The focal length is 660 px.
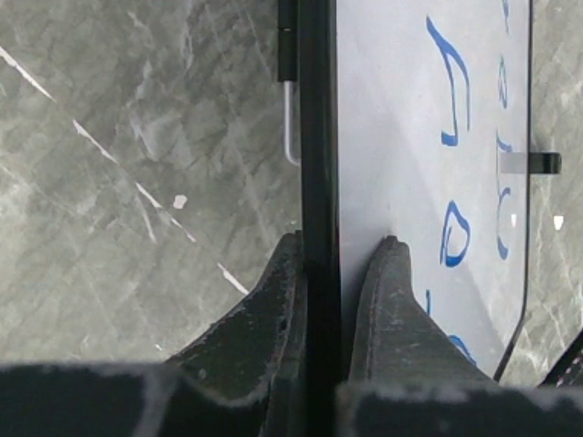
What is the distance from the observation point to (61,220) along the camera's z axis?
317mm

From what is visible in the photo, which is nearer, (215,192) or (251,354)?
(251,354)

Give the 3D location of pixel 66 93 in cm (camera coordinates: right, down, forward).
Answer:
(-10.1, -5.7, 31.0)

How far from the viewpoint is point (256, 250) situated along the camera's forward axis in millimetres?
351

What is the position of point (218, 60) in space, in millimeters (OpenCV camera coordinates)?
(-36, -79, 331)

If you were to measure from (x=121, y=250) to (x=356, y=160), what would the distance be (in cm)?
22.6

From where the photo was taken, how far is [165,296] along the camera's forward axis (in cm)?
33.8

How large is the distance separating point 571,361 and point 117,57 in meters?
0.344

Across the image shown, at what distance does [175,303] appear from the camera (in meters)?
0.340

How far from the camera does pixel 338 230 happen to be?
0.390ft

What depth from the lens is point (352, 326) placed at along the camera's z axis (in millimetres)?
94

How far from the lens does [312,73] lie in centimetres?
11.3

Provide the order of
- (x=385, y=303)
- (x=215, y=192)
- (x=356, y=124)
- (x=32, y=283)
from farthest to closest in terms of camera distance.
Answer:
(x=215, y=192) → (x=32, y=283) → (x=356, y=124) → (x=385, y=303)

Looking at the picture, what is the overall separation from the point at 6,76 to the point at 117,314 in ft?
0.393

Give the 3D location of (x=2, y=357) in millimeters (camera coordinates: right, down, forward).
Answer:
(-129, 62, 318)

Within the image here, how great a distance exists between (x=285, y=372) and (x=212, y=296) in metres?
0.270

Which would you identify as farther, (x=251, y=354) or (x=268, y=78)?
(x=268, y=78)

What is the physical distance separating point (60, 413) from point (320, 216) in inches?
3.27

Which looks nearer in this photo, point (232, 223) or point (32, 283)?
point (32, 283)

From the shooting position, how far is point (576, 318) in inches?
16.99

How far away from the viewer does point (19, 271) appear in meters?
0.315

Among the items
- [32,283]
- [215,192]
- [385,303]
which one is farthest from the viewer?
[215,192]

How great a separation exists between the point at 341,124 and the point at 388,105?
0.082 feet
